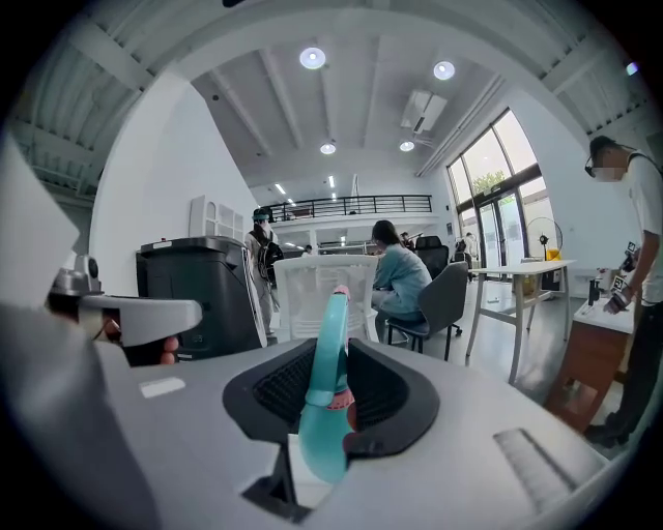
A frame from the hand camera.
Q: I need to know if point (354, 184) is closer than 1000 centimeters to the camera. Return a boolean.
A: true
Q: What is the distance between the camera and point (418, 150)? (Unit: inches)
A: Its depth is about 189.4 inches.
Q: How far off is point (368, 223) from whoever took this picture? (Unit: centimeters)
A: Looks like 566.0 centimeters.
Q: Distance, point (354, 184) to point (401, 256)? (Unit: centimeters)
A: approx 586.1 centimeters
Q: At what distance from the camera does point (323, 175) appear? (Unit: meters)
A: The camera is 5.800 meters from point (323, 175).
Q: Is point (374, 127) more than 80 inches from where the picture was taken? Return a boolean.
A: true
